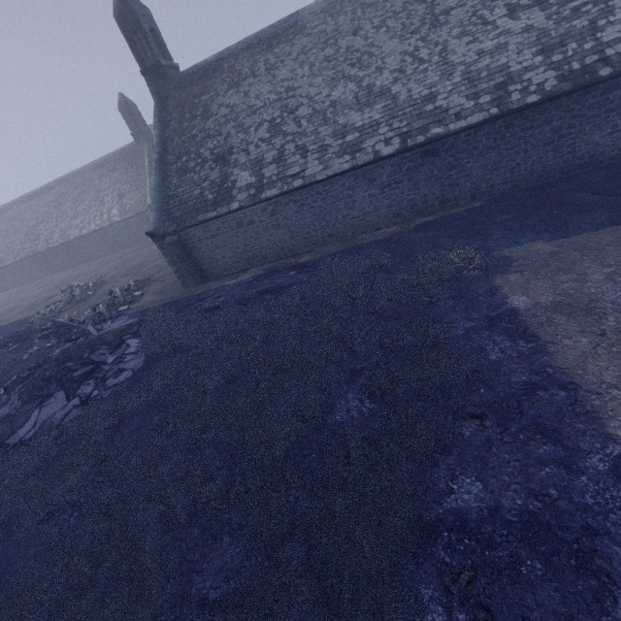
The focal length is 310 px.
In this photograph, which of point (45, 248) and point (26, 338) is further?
point (45, 248)

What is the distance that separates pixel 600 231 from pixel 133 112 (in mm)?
39788

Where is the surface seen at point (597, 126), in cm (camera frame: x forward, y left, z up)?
(1067, -985, 632)

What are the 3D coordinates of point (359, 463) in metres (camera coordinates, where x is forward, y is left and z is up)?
(5.09, -0.80, -2.50)

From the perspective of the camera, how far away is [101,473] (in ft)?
24.1

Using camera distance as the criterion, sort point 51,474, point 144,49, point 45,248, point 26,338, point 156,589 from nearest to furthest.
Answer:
point 156,589 → point 51,474 → point 144,49 → point 26,338 → point 45,248

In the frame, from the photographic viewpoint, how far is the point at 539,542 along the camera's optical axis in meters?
3.79

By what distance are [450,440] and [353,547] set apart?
2.27 metres

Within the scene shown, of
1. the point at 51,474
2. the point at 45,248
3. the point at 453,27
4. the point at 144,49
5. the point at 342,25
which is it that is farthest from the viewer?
the point at 45,248

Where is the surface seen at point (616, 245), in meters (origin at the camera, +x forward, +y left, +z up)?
(7.63, -7.53, 1.61)

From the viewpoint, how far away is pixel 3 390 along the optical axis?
11977 mm

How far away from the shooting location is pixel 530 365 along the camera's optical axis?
5.78m

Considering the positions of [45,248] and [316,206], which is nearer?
[316,206]

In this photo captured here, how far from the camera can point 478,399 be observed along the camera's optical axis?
17.7ft

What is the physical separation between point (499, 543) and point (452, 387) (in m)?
2.51

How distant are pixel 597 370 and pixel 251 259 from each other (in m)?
13.1

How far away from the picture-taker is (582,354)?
18.4ft

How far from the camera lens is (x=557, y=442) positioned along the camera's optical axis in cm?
460

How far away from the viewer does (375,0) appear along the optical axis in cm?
1348

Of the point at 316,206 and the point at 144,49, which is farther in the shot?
the point at 144,49

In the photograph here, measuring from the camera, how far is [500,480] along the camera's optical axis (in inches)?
175

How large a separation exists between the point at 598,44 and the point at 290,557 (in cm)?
1644

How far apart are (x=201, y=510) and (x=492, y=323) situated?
22.9 feet
